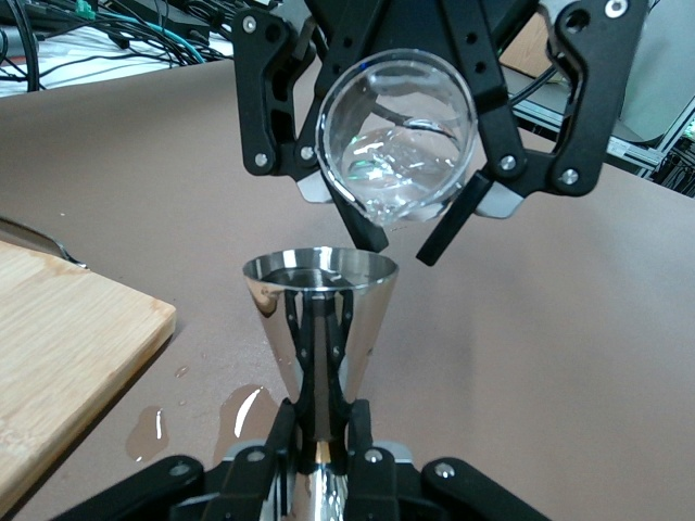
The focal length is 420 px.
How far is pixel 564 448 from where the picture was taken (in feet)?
0.879

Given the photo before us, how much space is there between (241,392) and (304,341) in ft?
0.428

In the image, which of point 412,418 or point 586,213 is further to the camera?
point 586,213

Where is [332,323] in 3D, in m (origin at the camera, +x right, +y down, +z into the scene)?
(-0.005, 0.016, 0.115)

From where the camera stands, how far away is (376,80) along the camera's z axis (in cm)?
15.7

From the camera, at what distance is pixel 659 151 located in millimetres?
1579

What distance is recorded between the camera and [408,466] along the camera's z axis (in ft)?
0.401

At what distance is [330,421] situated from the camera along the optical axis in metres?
0.133

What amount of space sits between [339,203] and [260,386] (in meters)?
0.122

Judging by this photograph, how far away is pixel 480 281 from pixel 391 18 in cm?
28.7

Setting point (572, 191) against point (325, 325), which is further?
point (572, 191)

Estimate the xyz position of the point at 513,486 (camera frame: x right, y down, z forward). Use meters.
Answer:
(0.091, 0.124, 0.234)

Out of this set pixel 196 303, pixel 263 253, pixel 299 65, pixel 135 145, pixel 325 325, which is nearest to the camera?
pixel 325 325

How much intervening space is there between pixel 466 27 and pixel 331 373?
13.0 centimetres

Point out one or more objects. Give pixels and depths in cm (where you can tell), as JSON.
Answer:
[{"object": "silver metal jigger", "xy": [321, 316], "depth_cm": 11.4}, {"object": "small clear glass cup", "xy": [397, 141]}]

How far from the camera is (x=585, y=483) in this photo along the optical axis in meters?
0.251

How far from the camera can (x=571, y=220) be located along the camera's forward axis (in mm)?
631

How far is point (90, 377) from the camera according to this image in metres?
0.191
